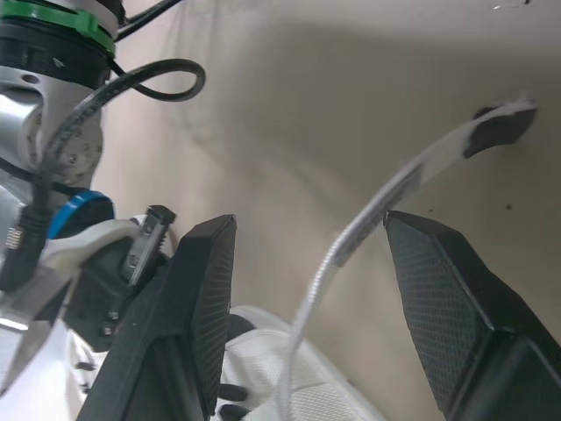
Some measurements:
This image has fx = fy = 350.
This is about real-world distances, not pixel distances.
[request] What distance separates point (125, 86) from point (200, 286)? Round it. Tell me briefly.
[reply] Around 11 centimetres.
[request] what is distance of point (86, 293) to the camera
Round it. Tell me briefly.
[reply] About 17 centimetres from the camera.
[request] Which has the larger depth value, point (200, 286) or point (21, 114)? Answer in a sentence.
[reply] Point (21, 114) is the farther one.
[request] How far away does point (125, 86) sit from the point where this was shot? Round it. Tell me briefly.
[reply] Roughly 14 centimetres.
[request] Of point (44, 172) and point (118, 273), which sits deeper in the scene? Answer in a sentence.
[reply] It's point (118, 273).
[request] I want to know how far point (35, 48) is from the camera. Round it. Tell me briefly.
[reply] Maybe 18 centimetres.
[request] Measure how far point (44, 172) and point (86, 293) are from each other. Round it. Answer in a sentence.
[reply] That's roughly 7 centimetres.
